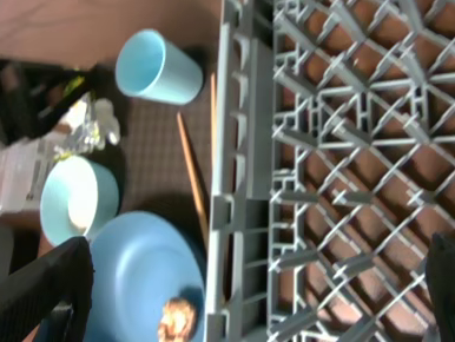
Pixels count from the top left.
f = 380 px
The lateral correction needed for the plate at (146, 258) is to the left.
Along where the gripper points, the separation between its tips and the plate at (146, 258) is 28.6 cm.
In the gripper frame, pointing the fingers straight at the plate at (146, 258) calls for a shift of 14.4 cm left and 26.9 cm down.
